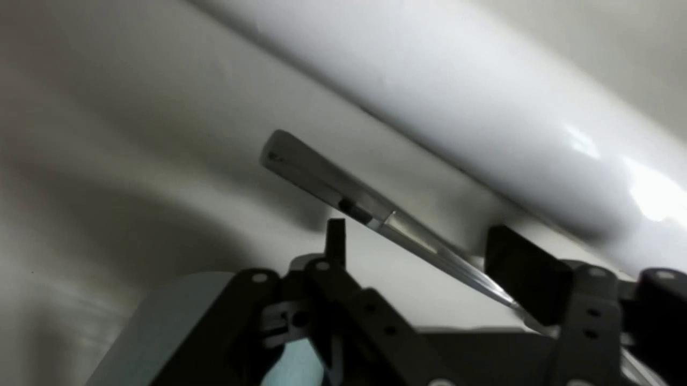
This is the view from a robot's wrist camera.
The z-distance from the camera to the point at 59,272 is 0.239 m.
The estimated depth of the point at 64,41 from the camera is 0.150 m.
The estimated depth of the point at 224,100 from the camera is 0.149 m.
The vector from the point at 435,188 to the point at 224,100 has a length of 0.087 m.
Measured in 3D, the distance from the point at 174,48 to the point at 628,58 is 0.147 m.
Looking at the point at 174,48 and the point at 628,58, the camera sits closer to the point at 628,58.
